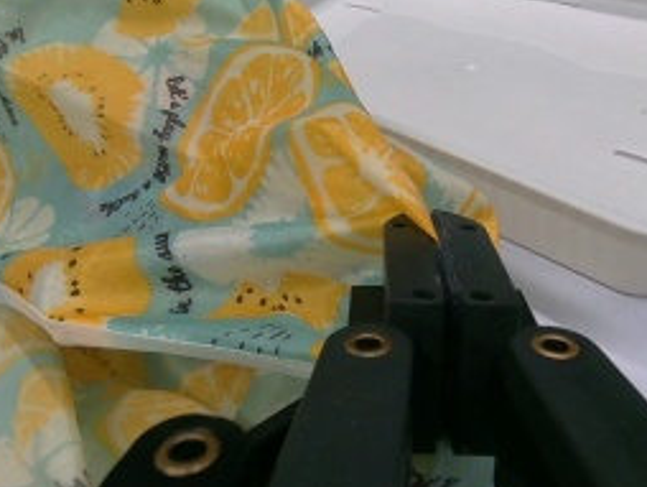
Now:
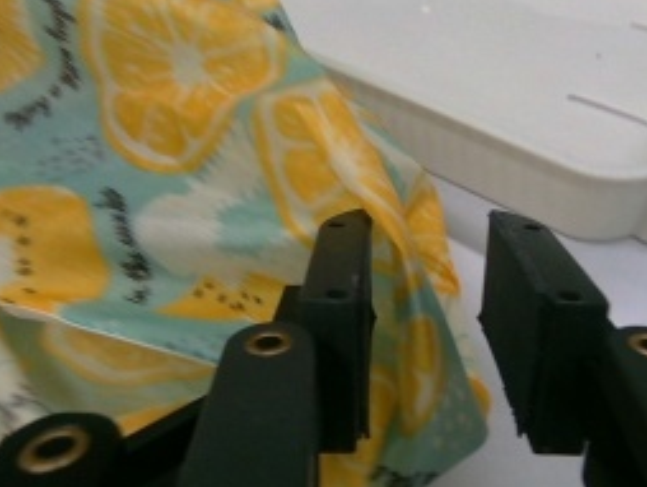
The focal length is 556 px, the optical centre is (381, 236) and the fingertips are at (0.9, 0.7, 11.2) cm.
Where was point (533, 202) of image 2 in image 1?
[583, 258]
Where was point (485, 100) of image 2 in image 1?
[532, 156]
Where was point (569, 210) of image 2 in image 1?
[619, 265]
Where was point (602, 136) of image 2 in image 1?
out of view
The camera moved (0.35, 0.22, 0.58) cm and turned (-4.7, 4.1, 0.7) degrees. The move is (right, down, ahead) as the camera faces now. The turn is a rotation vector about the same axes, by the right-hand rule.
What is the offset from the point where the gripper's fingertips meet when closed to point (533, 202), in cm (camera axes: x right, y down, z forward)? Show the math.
Same point in image 1: (583, 258)
Lens distortion: small
With the camera's turn undone = (583, 258) rotated by (4.7, -4.1, -0.7) degrees = (539, 210)
Parallax in y = 210 - 202 = 8 px, too small to triangulate
Depth ≈ 19.1 cm
Right of the camera = (x - centre x) * depth / focal length = (533 - 381) * 19.1 / 556 = 5.2 cm
Down from the camera = (y - centre y) * depth / focal length = (202 - 236) * 19.1 / 556 = -1.2 cm
Offset = (right, down, depth) - fingertips = (5.2, -1.2, 19.1) - (0.9, 0.7, 11.2) = (4.3, -1.9, 7.9) cm
If I closed now, would that point be between the fingertips? no
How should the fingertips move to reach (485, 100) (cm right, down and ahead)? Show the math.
Same point in image 1: (532, 156)
Lens distortion: small
With the camera's turn undone = (532, 156) rotated by (4.7, -4.1, -0.7) degrees = (491, 109)
Parallax in y = 109 - 100 = 9 px, too small to triangulate
Depth ≈ 24.4 cm
Right of the camera = (x - centre x) * depth / focal length = (485 - 381) * 24.4 / 556 = 4.6 cm
Down from the camera = (y - centre y) * depth / focal length = (100 - 236) * 24.4 / 556 = -6.0 cm
Offset = (right, down, depth) - fingertips = (4.6, -6.0, 24.4) - (0.9, 0.7, 11.2) = (3.7, -6.7, 13.2) cm
If I closed now, would that point be between the fingertips? no
